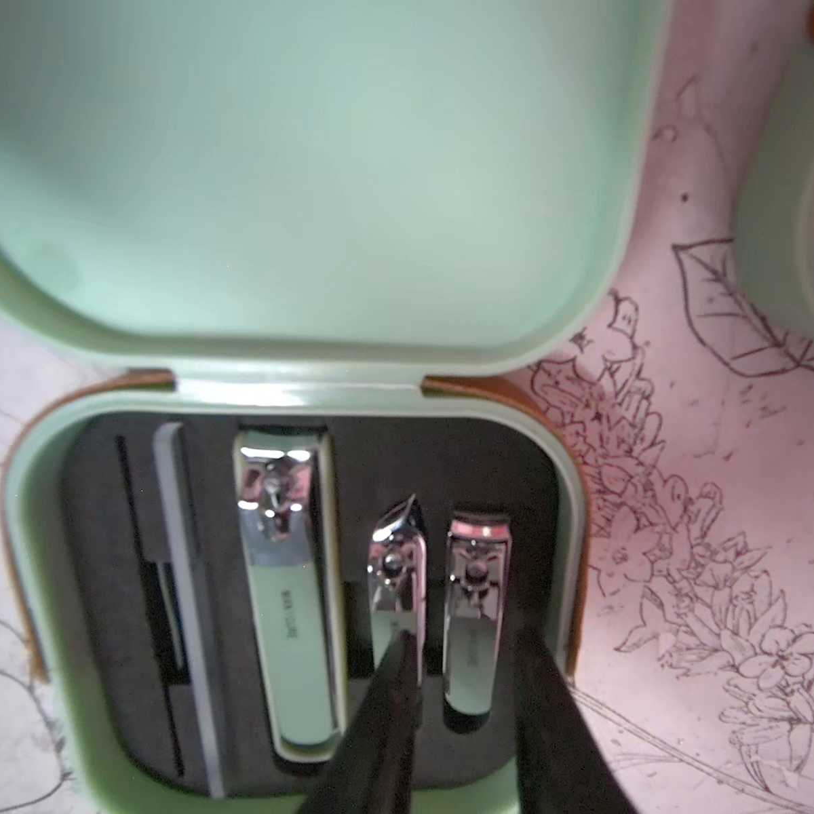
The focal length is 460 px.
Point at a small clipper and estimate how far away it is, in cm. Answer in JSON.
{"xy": [473, 619], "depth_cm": 10.3}
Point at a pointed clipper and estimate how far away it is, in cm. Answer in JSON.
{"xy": [396, 556], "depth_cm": 9.7}
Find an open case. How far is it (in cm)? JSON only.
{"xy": [275, 177], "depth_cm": 7.7}
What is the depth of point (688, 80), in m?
0.087
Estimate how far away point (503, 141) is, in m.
0.082
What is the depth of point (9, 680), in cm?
11.4
